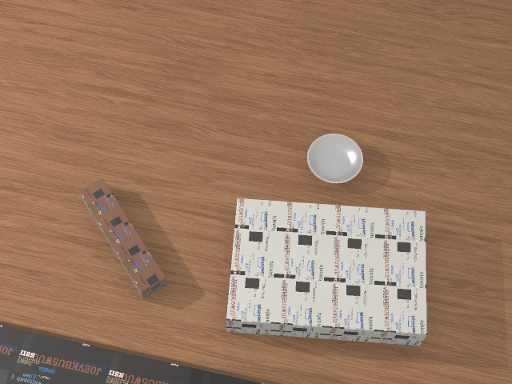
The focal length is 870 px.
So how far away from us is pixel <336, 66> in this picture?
1.57 m.
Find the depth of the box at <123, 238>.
1.39 m.
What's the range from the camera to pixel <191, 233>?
1.43 m.
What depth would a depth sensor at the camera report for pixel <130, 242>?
1.38 m.
